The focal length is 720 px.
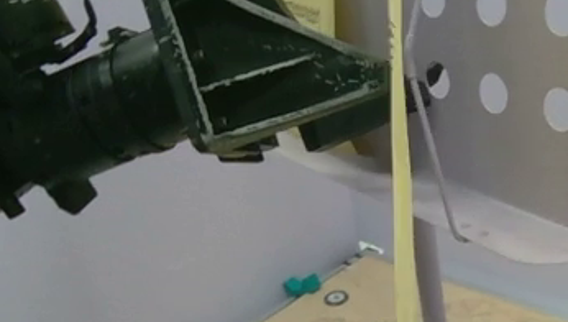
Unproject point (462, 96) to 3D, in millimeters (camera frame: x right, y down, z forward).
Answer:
(91, -33, 363)

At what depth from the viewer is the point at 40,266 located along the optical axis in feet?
3.13

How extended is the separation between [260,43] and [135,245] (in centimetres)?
76.1

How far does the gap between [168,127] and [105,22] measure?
2.052 ft

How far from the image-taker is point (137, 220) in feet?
3.38

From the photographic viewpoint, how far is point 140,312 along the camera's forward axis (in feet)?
3.46

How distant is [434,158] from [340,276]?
84.6 centimetres

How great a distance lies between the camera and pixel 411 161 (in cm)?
40.1

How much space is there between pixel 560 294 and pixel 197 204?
55.3cm

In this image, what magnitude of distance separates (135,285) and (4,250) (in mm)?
187

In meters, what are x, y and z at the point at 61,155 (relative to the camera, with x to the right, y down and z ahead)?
(-0.112, -0.001, 0.395)

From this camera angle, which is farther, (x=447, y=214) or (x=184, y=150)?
(x=184, y=150)

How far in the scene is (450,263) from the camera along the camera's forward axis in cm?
114.7

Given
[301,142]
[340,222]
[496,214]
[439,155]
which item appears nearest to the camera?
[496,214]

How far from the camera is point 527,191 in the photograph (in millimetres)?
340

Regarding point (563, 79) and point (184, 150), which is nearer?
point (563, 79)

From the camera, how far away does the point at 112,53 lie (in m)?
0.38

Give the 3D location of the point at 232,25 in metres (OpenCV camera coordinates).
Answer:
(-0.020, -0.057, 0.323)

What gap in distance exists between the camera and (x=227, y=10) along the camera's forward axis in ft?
1.06

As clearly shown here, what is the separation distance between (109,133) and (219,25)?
3.74 inches

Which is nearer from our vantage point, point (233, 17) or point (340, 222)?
point (233, 17)

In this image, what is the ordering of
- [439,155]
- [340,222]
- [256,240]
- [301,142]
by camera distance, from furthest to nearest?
1. [340,222]
2. [256,240]
3. [301,142]
4. [439,155]

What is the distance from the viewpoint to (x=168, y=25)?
31.8 centimetres
